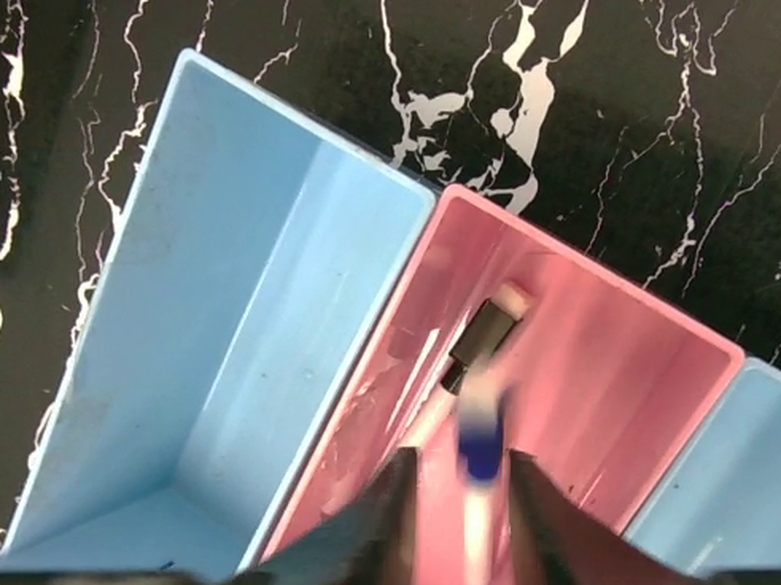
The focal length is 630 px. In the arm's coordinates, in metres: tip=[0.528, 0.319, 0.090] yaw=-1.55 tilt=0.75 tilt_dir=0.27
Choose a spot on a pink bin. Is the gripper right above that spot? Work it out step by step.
Pink bin: pixel (614, 372)
Where the gripper would land: (507, 410)
Error right in the image ≈ 0.035 m
Error up in the image ≈ 0.014 m
Image right, in the arm's axes = (cos(yaw), sin(yaw)) = (cos(-1.55), sin(-1.55)) = (0.021, -1.000)
Image up, in the arm's axes = (-sin(yaw), cos(yaw)) = (1.000, 0.021)
Move = error right × image right + error up × image up = 0.035 × (0.021, -1.000) + 0.014 × (1.000, 0.021) = (0.015, -0.035) m
Goal = tip + move = (0.528, 0.319) + (0.015, -0.035) = (0.543, 0.284) m
Length of the move = √(0.015² + (-0.035)²) = 0.038 m
Lined up (within 0.02 m)? 0.038 ≥ 0.02, so no
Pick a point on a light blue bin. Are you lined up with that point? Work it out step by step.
Light blue bin: pixel (268, 234)
Where the gripper would land: (507, 410)
Error right in the image ≈ -0.085 m
Error up in the image ≈ 0.062 m
Image right, in the arm's axes = (cos(yaw), sin(yaw)) = (cos(-1.55), sin(-1.55)) = (0.021, -1.000)
Image up, in the arm's axes = (-sin(yaw), cos(yaw)) = (1.000, 0.021)
Move = error right × image right + error up × image up = -0.085 × (0.021, -1.000) + 0.062 × (1.000, 0.021) = (0.060, 0.086) m
Goal = tip + move = (0.528, 0.319) + (0.060, 0.086) = (0.588, 0.405) m
Length of the move = √(0.060² + 0.086²) = 0.105 m
Lined up (within 0.02 m)? 0.105 ≥ 0.02, so no
